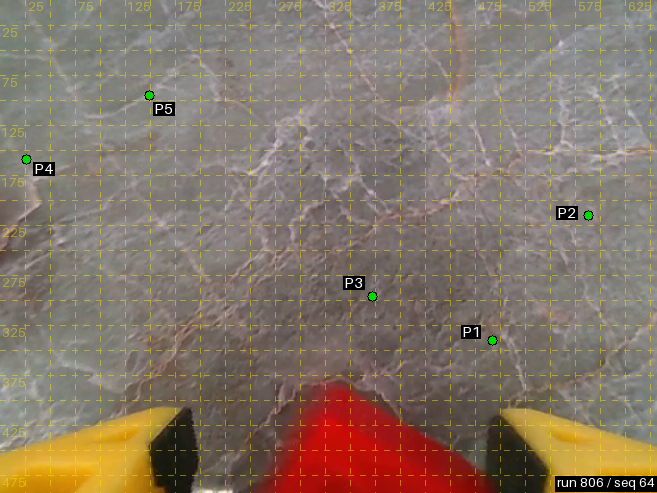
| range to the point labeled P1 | 9.7 cm |
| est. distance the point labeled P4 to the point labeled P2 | 10.1 cm |
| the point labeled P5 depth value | 9.4 cm |
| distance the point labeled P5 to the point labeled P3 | 5.3 cm |
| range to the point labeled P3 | 9.7 cm |
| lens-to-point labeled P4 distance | 9.6 cm |
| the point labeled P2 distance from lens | 9.4 cm |
